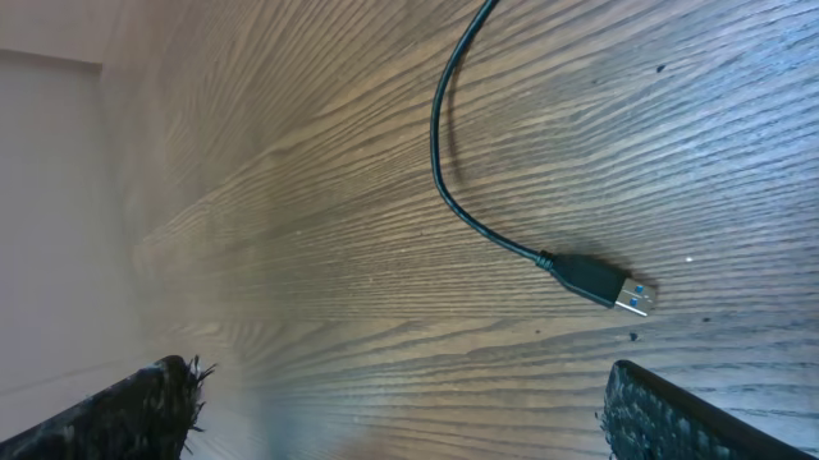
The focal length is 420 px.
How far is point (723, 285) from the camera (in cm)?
15.0
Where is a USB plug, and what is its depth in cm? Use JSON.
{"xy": [595, 280], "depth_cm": 17.3}
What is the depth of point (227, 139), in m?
0.446
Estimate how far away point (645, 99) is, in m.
0.161
